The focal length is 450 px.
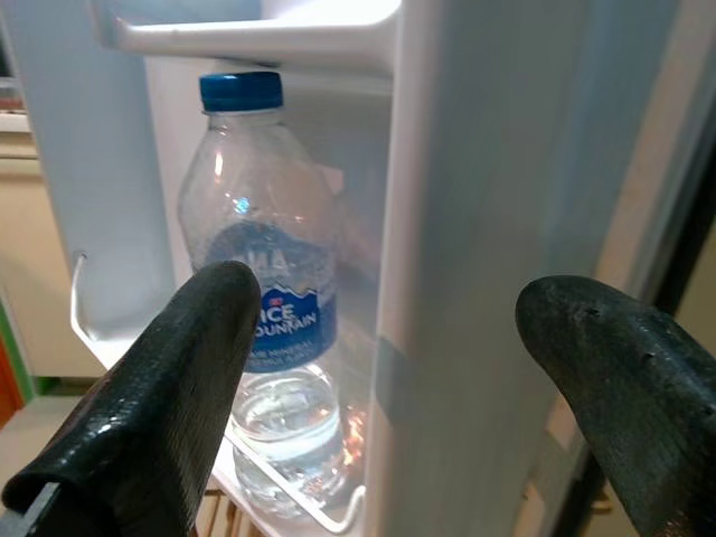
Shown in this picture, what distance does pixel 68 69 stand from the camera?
0.294 meters

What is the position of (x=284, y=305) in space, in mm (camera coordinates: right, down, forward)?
(-27, 16, 168)

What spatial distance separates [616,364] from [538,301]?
0.025 m

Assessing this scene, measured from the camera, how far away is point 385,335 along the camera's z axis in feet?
0.386

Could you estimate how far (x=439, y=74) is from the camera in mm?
91

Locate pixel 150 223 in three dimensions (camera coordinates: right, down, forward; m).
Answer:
(-0.162, -0.030, 0.353)

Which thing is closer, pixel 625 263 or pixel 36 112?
pixel 625 263

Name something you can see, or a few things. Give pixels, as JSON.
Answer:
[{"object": "bottle", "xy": [267, 292]}]

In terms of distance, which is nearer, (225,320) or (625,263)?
(225,320)

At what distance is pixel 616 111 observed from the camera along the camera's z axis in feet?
0.362

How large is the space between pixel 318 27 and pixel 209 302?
0.251 feet

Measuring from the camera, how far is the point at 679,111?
0.375 feet

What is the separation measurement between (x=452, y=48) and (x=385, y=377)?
0.267 feet

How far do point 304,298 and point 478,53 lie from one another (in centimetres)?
10.8

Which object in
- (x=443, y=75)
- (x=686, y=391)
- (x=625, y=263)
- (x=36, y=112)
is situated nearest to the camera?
(x=686, y=391)

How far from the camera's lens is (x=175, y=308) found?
0.248 feet

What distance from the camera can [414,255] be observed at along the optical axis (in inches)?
4.05

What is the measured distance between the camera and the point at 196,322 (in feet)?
0.236
